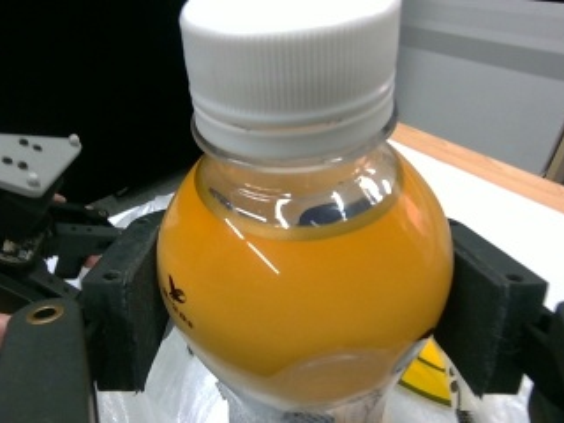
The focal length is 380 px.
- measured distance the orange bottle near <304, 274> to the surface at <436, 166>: 47 centimetres
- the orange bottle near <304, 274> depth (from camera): 6 centimetres
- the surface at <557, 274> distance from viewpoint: 35 centimetres
